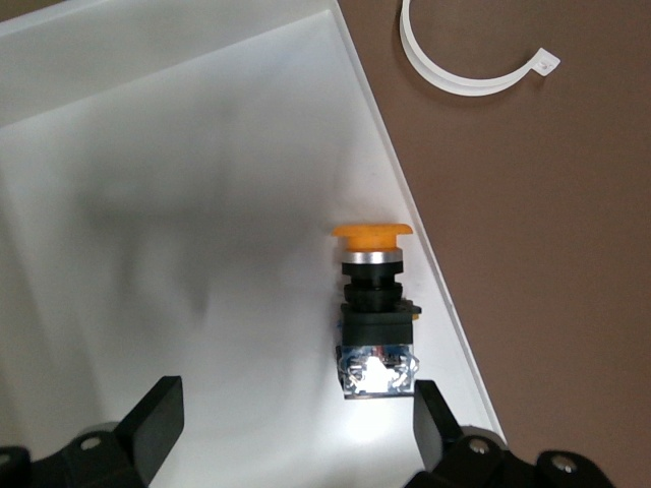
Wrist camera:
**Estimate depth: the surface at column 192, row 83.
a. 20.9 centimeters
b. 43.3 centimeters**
a

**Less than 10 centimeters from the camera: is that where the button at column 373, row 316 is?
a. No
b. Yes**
a

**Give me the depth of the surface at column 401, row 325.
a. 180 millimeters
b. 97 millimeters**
a

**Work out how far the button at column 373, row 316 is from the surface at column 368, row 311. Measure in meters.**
0.003 meters

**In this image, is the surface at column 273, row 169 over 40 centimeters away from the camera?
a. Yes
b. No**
b

